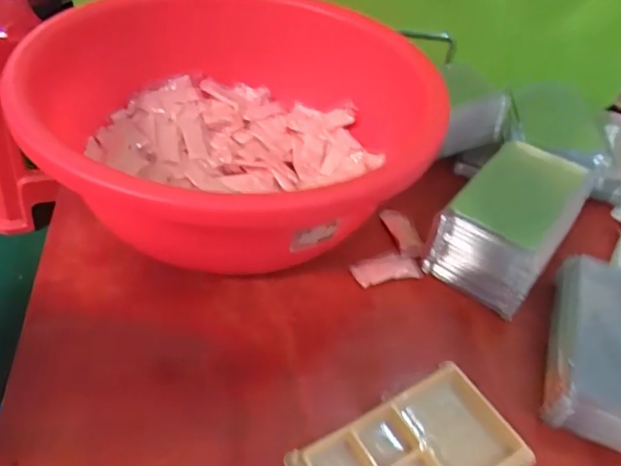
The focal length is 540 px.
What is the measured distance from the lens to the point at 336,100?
50.6 cm

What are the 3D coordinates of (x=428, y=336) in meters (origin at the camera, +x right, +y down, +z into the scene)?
(0.087, 0.076, 0.401)

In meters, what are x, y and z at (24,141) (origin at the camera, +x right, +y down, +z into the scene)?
(-0.180, -0.058, 0.339)

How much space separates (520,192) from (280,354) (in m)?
0.215

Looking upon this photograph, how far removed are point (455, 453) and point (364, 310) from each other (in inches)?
4.65

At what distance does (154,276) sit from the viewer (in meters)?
0.417

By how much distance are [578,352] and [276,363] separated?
20.2cm

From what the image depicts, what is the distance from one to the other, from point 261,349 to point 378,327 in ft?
0.291

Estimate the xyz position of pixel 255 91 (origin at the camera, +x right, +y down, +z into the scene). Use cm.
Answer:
(-5.6, -14.2, 54.5)

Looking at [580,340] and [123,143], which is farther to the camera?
[123,143]

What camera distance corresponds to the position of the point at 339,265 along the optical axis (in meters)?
0.432

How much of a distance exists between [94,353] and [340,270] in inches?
7.52

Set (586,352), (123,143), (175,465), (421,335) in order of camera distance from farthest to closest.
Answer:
(123,143), (421,335), (586,352), (175,465)

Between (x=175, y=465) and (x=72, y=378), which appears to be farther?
(x=72, y=378)

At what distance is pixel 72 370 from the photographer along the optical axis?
14.30 inches

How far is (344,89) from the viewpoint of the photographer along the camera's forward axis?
504 mm

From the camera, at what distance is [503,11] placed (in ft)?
1.679

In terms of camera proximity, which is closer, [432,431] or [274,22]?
[432,431]

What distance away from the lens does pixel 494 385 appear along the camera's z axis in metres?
0.380

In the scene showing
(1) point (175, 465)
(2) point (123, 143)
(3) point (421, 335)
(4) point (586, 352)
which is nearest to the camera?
(1) point (175, 465)

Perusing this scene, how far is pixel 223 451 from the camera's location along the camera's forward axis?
0.331 meters

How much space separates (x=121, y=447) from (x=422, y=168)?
0.255 m

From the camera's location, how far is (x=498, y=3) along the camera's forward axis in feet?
1.644
